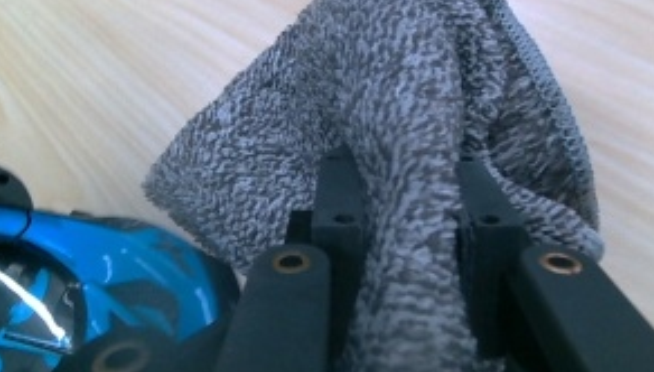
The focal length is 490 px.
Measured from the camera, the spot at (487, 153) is 11.6 cm away.
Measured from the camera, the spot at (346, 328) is 7.8 cm away.
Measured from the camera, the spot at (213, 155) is 13.3 cm away.
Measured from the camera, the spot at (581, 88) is 21.8 cm away.
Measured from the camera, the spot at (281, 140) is 13.1 cm away.
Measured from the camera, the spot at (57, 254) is 12.5 cm away.
